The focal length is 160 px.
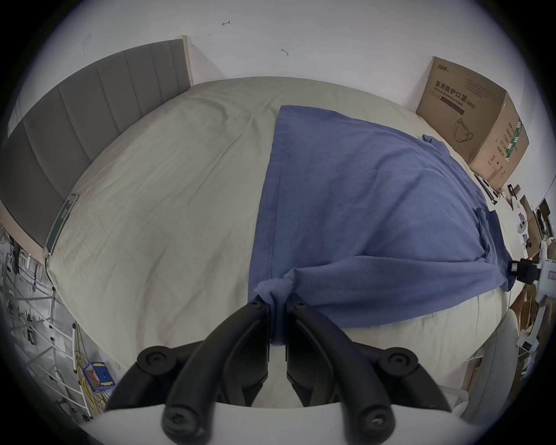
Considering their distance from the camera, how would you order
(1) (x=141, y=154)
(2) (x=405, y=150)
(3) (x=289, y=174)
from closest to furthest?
(3) (x=289, y=174) < (1) (x=141, y=154) < (2) (x=405, y=150)

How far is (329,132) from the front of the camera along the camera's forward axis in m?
0.277

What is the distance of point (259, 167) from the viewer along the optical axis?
210mm

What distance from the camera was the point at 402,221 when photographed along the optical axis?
167 mm

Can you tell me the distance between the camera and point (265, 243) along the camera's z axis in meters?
0.151

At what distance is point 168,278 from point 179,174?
149 millimetres

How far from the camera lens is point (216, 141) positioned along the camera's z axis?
25.0cm

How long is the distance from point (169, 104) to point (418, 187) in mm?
840

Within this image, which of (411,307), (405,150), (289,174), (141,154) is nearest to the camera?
(411,307)

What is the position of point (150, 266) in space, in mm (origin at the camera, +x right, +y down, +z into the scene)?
(-130, 44, 131)

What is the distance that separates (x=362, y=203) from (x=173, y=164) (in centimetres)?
27.9

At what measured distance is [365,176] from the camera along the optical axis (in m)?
0.208

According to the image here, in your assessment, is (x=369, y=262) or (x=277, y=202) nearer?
(x=369, y=262)

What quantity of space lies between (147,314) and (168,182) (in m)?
0.171

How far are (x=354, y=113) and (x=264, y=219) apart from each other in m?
0.442

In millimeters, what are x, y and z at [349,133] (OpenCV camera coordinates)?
(147, -186, 287)

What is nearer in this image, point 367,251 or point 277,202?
point 367,251

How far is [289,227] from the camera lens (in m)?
0.161

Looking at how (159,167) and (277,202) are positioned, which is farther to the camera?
(159,167)

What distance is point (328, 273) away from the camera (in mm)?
125

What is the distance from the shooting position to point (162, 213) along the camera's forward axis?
0.167 m

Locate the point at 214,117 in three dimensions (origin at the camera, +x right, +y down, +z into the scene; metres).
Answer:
(-0.148, -0.244, 0.312)
